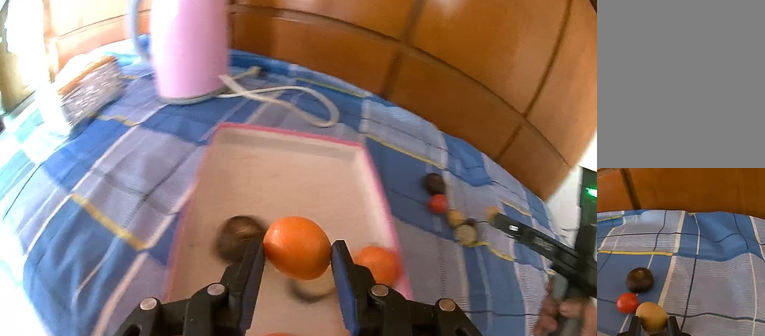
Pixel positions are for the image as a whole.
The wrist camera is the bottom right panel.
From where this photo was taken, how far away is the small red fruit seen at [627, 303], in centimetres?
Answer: The depth is 18.1 centimetres.
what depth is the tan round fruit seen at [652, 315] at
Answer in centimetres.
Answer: Around 11.2 centimetres.
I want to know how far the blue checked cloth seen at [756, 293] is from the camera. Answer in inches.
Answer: About 7.4 inches from the camera.
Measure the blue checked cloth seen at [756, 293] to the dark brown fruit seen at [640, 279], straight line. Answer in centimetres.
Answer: My estimate is 16.7 centimetres.
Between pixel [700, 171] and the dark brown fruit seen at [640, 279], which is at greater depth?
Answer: pixel [700, 171]
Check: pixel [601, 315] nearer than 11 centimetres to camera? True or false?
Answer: False.
